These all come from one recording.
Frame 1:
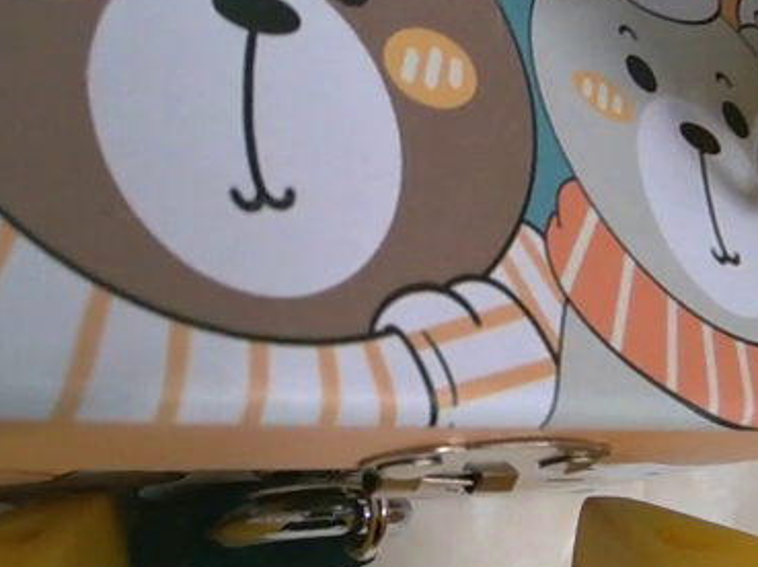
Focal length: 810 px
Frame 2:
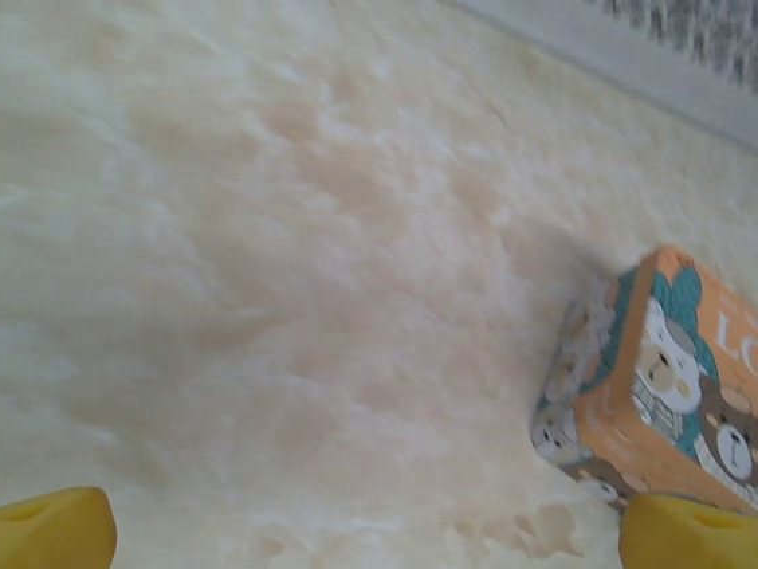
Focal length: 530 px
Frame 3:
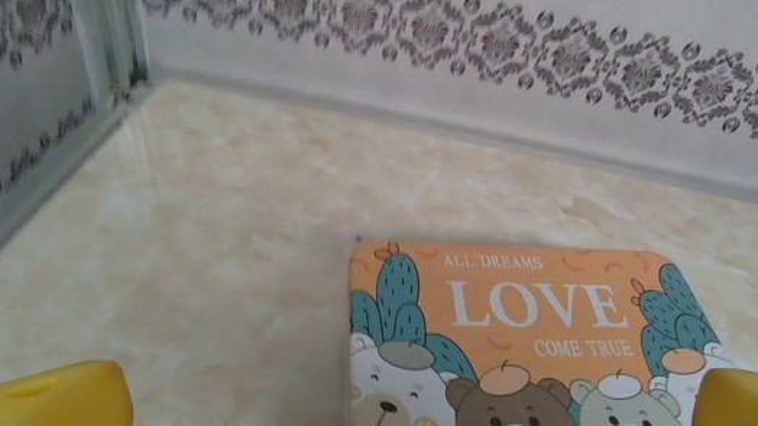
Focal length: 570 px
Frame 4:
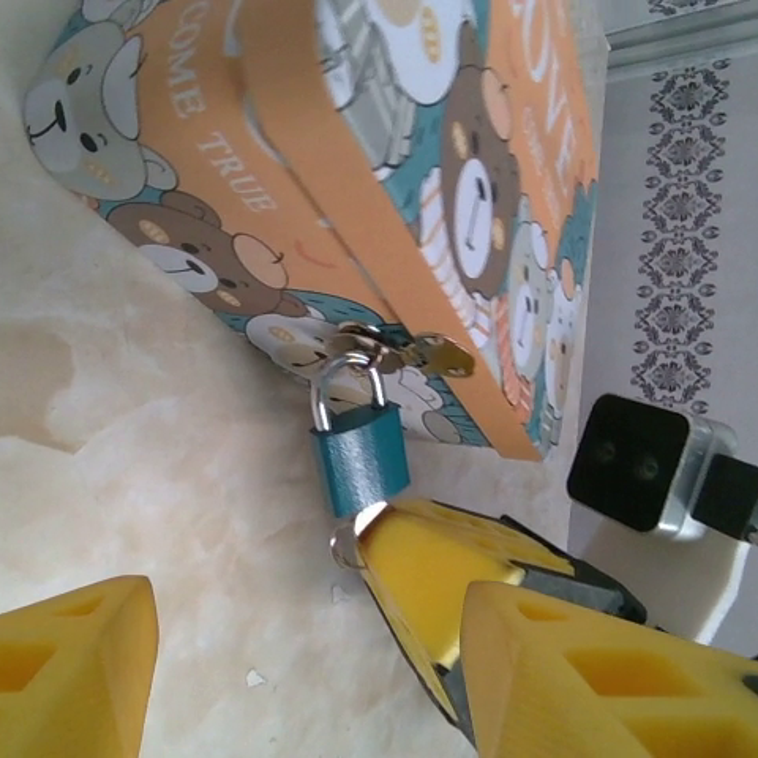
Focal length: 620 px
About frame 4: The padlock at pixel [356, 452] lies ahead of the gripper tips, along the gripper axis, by 0.065 m.
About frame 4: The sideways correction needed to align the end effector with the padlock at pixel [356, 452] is 0.012 m to the right.
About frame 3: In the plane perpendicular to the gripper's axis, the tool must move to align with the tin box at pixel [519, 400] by 0.043 m to the right and 0.105 m down.
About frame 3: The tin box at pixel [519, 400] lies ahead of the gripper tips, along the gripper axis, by 0.099 m.
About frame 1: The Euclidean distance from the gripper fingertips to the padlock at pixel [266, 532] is 0.012 m.
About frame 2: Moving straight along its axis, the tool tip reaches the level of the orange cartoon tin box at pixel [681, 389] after 0.145 m.
